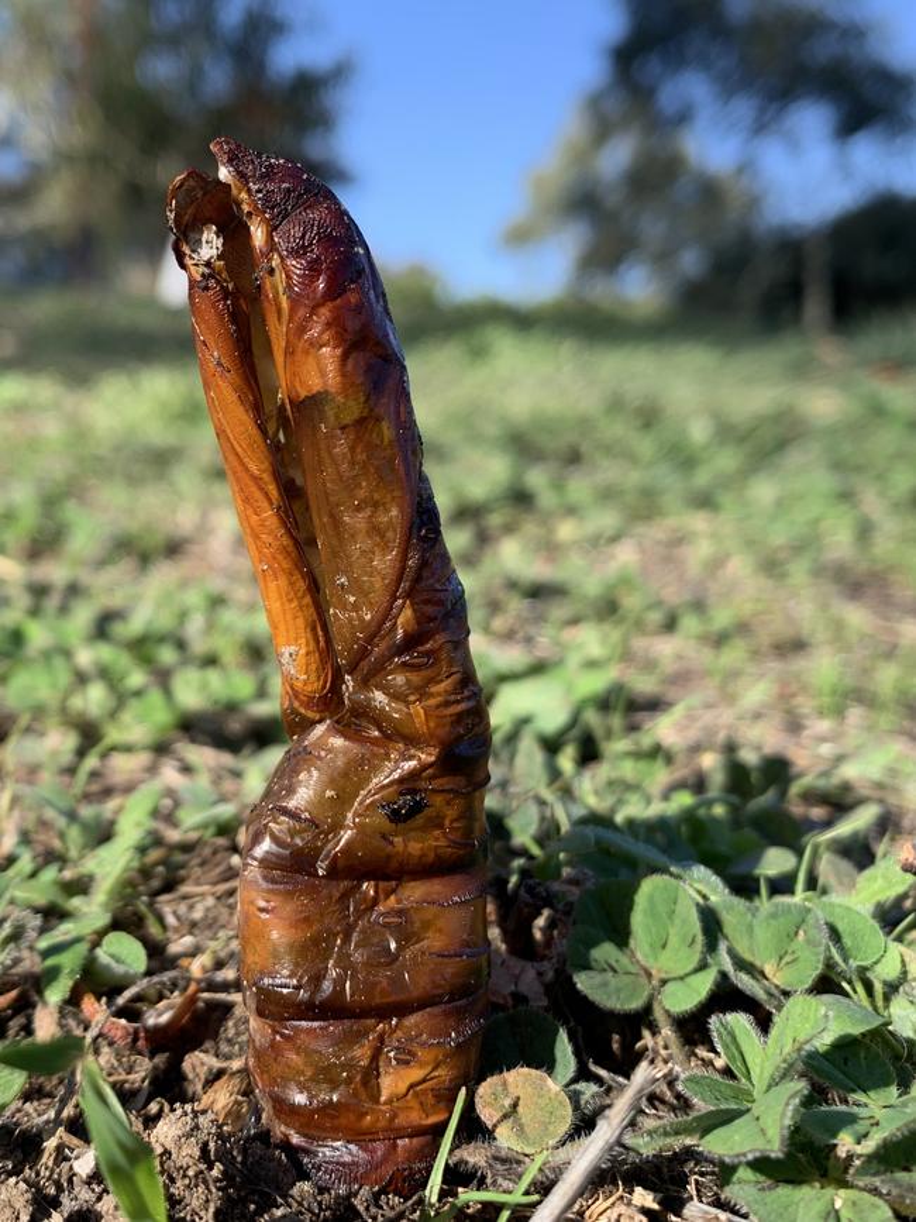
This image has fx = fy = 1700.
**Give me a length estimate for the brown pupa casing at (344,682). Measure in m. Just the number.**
0.082

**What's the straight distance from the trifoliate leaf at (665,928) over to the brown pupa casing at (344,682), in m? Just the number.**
0.038

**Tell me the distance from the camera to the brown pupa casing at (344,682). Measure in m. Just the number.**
0.137

